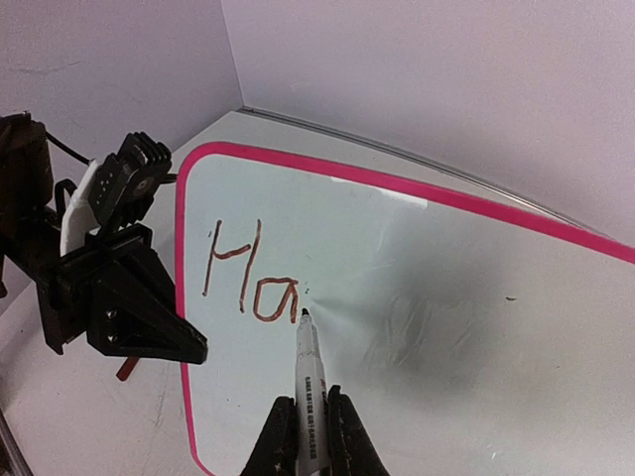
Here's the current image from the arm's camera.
[request] Which is nearer to us in this shot, the spot at pixel [50, 14] or the white marker near [309, 382]?
[reply] Should be the white marker near [309, 382].
[request] What depth would a depth sensor at the camera report for the spot at pixel [499, 252]?
[reply] I'd say 119 millimeters.
[request] i need the depth for the spot at pixel [547, 224]
[reply] That's 108 millimeters.
[request] Given the spot at pixel [241, 430] and the spot at pixel [330, 241], return the one farther from the camera.
[reply] Looks like the spot at pixel [241, 430].
[request] Give me the range from the camera to the spot at pixel [577, 236].
[reply] Approximately 104 millimeters.
